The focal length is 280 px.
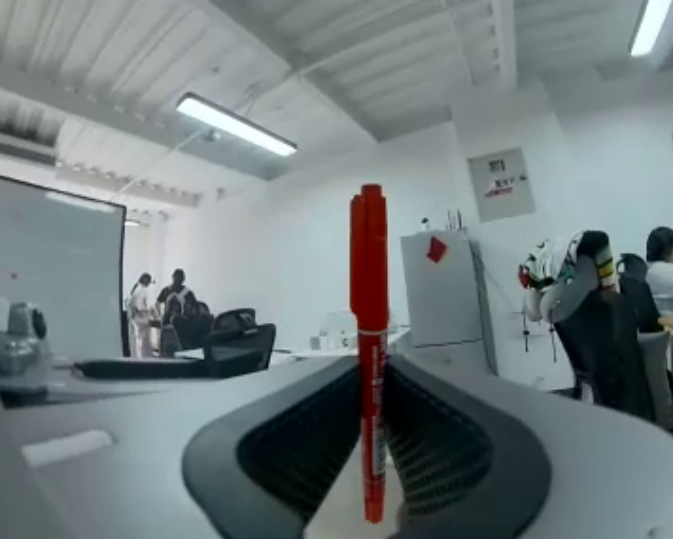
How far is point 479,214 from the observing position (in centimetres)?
212.8

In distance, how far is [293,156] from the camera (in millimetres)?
3464

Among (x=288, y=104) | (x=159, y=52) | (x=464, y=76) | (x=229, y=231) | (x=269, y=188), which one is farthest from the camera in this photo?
(x=229, y=231)

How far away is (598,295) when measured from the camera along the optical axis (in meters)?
0.722

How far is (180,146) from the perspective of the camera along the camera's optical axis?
249.2 cm

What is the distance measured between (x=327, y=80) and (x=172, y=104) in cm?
143.9

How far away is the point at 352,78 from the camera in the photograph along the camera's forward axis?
2060mm

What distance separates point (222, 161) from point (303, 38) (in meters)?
1.936

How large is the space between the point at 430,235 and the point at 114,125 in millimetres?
2928

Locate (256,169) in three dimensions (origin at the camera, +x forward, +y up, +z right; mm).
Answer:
(3561, 1277, -1076)

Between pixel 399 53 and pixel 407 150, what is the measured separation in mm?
1029

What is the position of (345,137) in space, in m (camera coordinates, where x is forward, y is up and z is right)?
(3.015, 1.493, 0.073)

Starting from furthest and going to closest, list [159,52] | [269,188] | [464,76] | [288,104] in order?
1. [269,188]
2. [288,104]
3. [464,76]
4. [159,52]

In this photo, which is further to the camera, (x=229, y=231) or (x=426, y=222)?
(x=229, y=231)

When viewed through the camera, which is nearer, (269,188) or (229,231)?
(269,188)

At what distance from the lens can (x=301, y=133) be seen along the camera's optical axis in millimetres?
2904

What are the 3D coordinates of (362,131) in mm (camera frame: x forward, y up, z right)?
(2619, 1368, 234)

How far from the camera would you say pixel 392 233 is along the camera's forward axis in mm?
2749

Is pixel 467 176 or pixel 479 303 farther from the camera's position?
pixel 467 176

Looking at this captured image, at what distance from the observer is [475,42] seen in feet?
5.199

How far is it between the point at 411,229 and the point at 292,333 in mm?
1873

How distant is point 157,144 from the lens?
98.29 inches

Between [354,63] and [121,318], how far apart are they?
7.576ft
